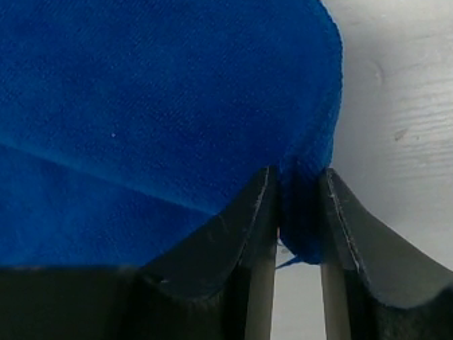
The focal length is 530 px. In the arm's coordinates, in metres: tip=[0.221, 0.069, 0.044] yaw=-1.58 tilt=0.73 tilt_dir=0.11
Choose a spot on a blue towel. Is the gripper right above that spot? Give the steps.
Blue towel: at (92, 51)
Going straight down, the gripper lands at: (300, 171)
Gap right in the picture ≈ -0.071 m
Gap up in the picture ≈ 0.035 m
Picture right, in the arm's axes = (cos(yaw), sin(yaw)) = (cos(-1.58), sin(-1.58)) = (-0.009, -1.000)
Picture up, in the arm's axes = (-sin(yaw), cos(yaw)) = (1.000, -0.009)
Move = gap right · picture right + gap up · picture up = -0.071 · (-0.009, -1.000) + 0.035 · (1.000, -0.009) = (0.036, 0.071) m
Target = tip + move = (0.221, 0.069) + (0.036, 0.071) = (0.257, 0.140) m
Distance to move = √(0.036² + 0.071²) = 0.080 m
Lined up (within 0.02 m)? 0.080 ≥ 0.02, so no
